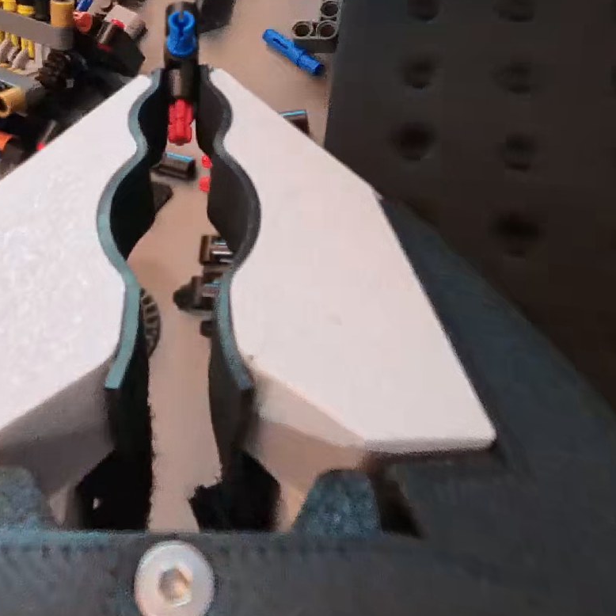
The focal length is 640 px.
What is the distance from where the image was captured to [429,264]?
0.294ft

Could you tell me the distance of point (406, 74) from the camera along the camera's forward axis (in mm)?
172

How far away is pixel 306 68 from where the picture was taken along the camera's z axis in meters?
0.193

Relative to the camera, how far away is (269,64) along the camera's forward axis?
0.658ft

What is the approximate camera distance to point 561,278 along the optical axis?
6.20 inches

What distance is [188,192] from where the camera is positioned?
196 millimetres

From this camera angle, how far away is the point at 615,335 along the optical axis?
0.507 feet
